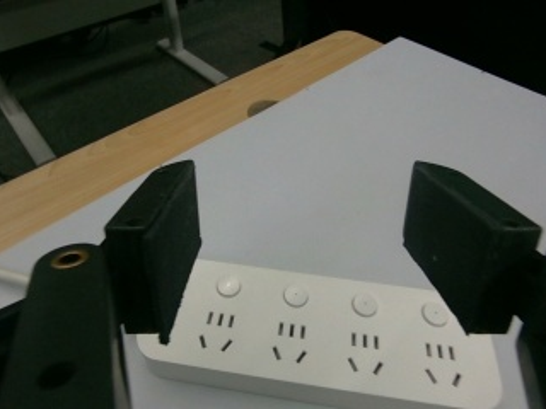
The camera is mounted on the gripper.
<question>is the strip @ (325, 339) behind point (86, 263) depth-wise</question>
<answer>yes</answer>
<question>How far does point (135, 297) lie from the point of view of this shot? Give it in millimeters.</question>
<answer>79 millimeters</answer>
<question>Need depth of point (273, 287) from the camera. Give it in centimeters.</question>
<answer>23.1 centimeters</answer>
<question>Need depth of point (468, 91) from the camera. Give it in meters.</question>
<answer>0.441 meters</answer>
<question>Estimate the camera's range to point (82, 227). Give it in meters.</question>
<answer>0.295 meters</answer>
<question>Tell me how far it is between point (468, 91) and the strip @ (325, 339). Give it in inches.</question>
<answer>14.8 inches</answer>
